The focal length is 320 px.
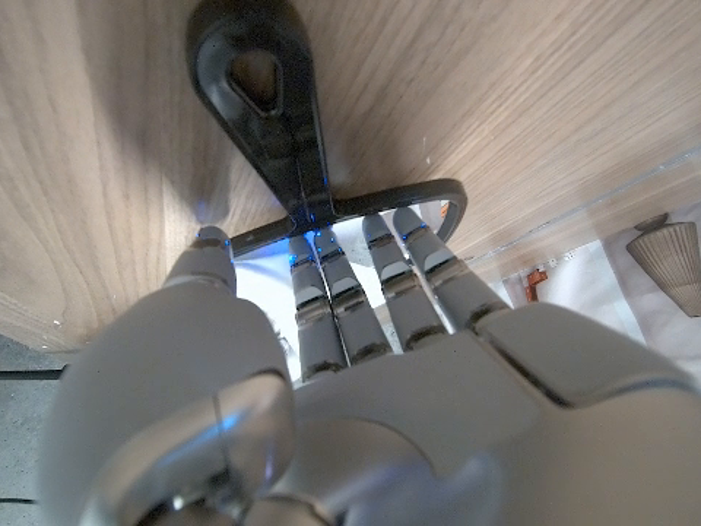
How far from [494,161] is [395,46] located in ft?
0.360

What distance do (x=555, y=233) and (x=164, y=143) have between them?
44.4 cm

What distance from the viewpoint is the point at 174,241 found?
16.2 centimetres

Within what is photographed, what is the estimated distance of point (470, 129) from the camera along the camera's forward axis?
0.489 feet

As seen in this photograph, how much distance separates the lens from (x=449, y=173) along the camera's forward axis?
176mm

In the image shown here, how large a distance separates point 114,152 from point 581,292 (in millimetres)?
697

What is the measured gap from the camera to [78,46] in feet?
0.229

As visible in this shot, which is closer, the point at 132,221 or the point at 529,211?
the point at 132,221

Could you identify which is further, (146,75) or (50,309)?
(50,309)

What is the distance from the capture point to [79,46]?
0.070 metres

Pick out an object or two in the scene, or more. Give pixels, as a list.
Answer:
- dark-framed hand mirror (285,132)

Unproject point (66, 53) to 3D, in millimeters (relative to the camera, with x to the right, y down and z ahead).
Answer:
(-64, -44, 70)

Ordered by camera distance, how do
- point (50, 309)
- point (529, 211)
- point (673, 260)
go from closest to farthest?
point (50, 309) < point (529, 211) < point (673, 260)

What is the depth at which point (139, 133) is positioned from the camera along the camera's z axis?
0.314 feet

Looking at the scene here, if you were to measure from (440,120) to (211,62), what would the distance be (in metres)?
0.094

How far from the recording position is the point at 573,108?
0.519 feet

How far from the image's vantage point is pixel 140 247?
0.157 meters

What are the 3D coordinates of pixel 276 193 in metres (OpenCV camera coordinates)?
(-0.029, -0.024, 0.123)
